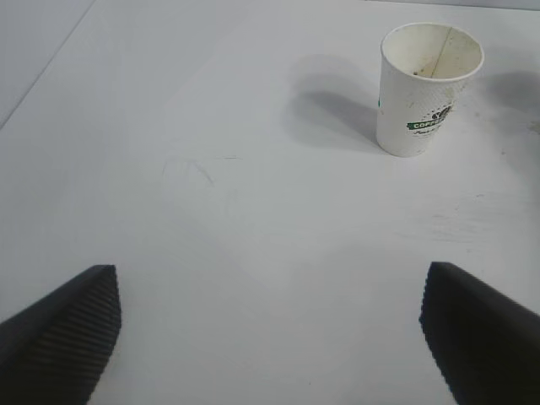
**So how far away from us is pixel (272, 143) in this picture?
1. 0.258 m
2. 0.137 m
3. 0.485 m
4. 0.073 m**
3

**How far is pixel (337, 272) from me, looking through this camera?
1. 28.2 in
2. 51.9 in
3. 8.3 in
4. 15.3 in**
4

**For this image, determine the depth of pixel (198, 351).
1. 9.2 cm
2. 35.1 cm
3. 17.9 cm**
2

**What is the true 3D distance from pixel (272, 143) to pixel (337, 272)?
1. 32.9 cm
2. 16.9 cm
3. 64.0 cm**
2

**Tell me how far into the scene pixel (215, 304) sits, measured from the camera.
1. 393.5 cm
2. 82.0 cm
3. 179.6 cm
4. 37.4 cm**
4

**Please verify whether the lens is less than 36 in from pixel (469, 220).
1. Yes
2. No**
1

